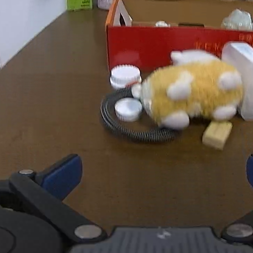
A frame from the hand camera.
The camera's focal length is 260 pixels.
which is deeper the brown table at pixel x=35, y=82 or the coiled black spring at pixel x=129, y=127 brown table
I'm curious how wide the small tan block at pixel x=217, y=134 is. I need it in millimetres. 24
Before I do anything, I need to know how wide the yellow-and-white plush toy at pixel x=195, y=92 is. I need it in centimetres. 9.3
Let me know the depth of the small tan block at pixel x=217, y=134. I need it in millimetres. 248
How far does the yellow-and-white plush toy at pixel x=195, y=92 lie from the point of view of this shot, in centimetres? 23.6
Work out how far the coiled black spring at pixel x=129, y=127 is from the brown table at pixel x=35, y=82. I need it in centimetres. 17.1
